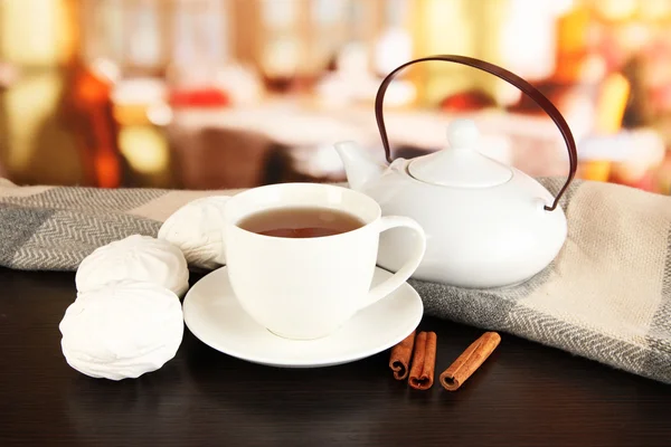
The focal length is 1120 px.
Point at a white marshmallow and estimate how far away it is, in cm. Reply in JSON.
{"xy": [122, 330], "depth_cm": 63.8}
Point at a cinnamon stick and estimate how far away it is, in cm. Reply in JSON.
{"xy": [469, 361], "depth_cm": 68.0}
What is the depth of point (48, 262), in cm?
82.1
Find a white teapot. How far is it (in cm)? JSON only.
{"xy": [465, 200], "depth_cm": 74.4}
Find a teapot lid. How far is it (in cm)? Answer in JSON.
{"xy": [460, 161], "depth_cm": 76.3}
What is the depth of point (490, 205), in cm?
74.3
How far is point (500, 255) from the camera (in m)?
0.739
